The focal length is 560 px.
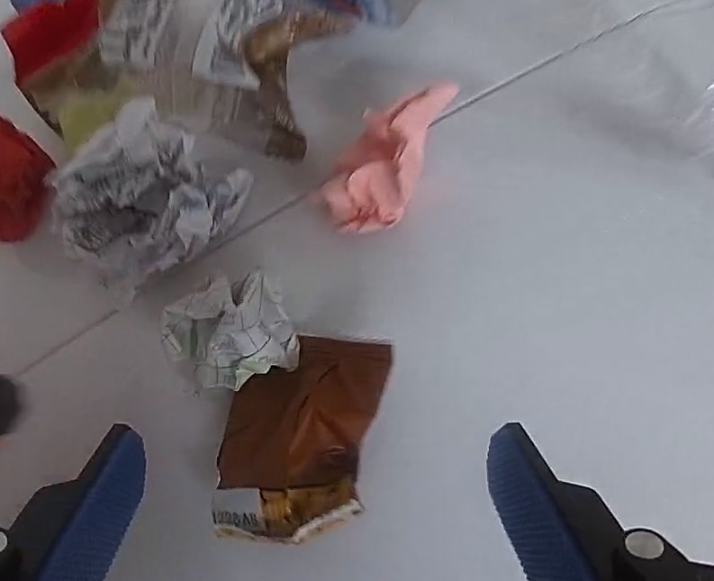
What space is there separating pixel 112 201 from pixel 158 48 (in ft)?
0.194

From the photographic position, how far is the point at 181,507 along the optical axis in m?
0.164

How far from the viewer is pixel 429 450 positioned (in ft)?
0.525

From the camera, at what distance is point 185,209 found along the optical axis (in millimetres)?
168

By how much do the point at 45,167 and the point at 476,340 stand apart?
189 mm

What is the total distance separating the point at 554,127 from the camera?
0.195 meters

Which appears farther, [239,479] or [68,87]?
[68,87]

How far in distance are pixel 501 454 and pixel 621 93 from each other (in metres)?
0.162

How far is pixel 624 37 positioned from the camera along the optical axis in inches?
8.16

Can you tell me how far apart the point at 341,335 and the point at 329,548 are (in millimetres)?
67

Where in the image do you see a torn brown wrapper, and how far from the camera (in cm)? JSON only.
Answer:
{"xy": [308, 409], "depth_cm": 15.5}

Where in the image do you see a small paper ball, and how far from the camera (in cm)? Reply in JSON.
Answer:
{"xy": [231, 332], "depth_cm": 16.2}

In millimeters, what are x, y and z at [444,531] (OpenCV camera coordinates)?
(26, 70, 150)

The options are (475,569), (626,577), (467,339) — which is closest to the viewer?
(626,577)

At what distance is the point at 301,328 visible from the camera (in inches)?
7.12

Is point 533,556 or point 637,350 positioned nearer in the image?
point 533,556

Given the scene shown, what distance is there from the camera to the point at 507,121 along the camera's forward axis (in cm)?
19.9

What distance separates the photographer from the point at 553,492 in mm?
89

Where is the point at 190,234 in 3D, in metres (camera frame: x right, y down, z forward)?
(-0.054, -0.018, 0.174)
